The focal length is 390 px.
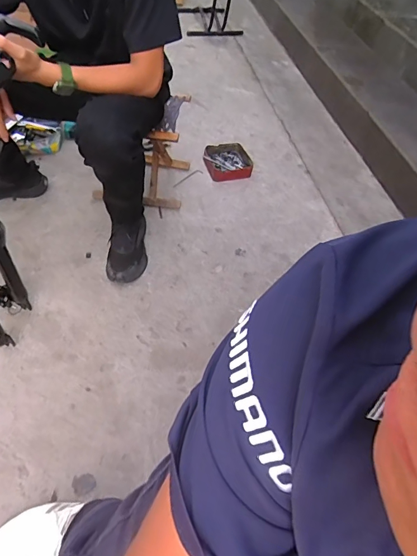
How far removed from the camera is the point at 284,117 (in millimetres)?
1684

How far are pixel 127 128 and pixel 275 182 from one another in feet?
2.559

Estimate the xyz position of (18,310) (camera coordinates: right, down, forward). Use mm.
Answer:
(-507, 83, 1028)

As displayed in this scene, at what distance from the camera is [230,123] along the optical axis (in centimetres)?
161.3

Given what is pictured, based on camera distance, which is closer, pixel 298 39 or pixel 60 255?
pixel 60 255

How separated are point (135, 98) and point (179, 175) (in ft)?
1.882

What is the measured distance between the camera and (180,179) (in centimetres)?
140.3

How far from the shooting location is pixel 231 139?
1.561 metres

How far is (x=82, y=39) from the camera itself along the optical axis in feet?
2.918

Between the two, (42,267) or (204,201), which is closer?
(42,267)

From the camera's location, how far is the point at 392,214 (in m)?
1.408

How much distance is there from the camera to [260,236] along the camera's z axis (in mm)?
1271

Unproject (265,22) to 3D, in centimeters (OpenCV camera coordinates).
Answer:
(33.9, -151.7, 220.1)

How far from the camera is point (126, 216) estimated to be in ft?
3.596

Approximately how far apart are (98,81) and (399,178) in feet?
3.524

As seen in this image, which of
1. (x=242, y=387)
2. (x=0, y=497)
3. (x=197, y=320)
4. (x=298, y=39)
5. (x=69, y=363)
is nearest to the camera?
(x=242, y=387)

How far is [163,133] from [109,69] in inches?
11.51

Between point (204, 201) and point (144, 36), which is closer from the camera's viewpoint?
point (144, 36)

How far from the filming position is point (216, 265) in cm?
120.0

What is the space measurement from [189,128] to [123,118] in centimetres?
85.4

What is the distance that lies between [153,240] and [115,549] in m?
0.938

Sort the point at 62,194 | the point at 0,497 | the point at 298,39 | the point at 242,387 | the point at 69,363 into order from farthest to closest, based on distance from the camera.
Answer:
the point at 298,39, the point at 62,194, the point at 69,363, the point at 0,497, the point at 242,387

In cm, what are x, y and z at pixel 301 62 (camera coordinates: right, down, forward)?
(46.3, -108.7, 190.4)
